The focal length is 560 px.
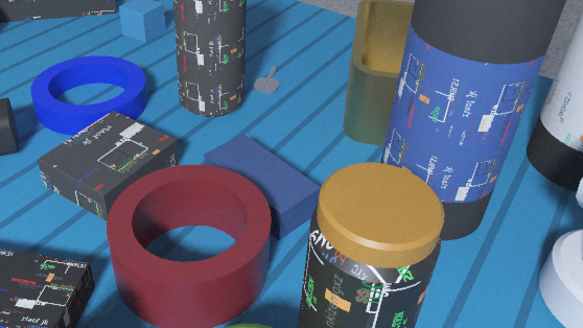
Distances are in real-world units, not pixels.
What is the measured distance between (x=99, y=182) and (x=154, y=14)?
292mm

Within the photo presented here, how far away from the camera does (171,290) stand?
1.099 ft

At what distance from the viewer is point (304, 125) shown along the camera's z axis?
1.772 feet

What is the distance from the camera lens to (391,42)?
0.626 metres

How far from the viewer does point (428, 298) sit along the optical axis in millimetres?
396

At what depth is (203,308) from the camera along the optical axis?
0.349m

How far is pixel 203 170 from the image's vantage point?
1.336 ft

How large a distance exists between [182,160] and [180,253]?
10.6cm

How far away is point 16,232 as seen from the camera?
41.2 centimetres

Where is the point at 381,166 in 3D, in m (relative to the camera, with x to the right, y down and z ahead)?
(0.044, 0.001, 0.276)

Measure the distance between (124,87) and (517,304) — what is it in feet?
1.332

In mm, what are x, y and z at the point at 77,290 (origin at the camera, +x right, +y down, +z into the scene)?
(-134, 79, 351)

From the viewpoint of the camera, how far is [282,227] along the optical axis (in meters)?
0.419

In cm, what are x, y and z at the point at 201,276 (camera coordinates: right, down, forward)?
(-5.4, 6.6, 33.5)

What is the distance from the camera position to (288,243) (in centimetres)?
42.4
